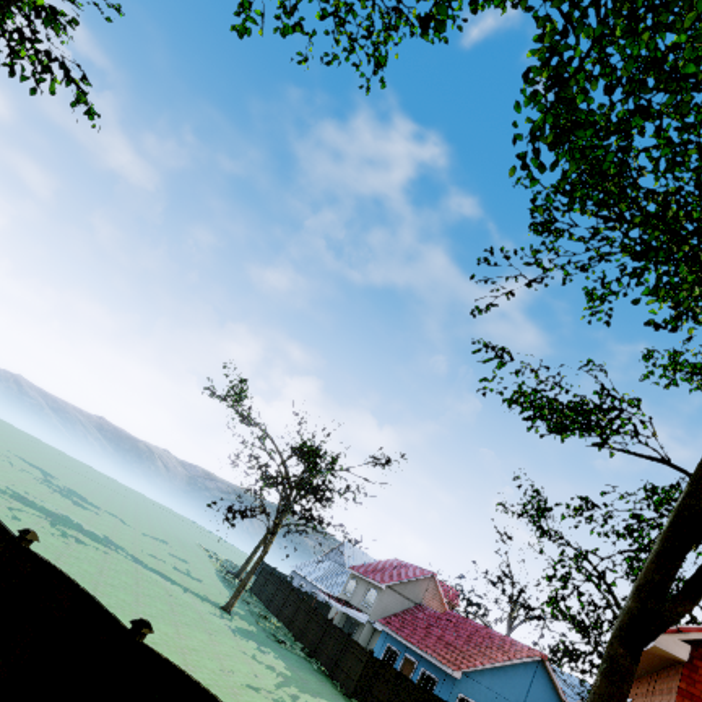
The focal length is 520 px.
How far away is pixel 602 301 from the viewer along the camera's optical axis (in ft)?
36.2

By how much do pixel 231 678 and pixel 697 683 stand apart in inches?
615

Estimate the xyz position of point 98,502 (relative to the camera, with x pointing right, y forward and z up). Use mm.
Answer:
(-24492, 53644, -15080)

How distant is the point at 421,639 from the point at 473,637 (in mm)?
3418

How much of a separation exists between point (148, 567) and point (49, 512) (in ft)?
21.2

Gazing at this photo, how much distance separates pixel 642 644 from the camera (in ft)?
26.6

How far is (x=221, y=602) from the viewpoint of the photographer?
3606 cm

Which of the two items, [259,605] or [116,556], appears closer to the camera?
[116,556]

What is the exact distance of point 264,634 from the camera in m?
32.6

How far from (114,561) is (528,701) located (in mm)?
24887

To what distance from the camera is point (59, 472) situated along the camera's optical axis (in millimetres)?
62032

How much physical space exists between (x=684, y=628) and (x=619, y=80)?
416 inches

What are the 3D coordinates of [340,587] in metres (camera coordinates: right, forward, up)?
(-0.84, 58.56, -26.68)

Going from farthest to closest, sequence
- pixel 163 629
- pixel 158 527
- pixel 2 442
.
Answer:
1. pixel 158 527
2. pixel 2 442
3. pixel 163 629

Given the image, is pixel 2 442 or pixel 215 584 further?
pixel 2 442

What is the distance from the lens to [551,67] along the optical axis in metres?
7.34

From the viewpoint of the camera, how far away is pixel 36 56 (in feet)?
19.0

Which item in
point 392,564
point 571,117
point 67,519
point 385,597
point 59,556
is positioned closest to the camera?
point 571,117

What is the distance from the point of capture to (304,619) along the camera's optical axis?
37.8 m

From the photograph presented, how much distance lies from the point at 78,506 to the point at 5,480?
889cm

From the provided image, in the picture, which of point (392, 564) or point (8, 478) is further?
point (392, 564)

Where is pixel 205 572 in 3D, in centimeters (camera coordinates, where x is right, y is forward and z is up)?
(-1249, 4702, -1963)

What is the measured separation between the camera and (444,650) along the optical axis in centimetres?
3128
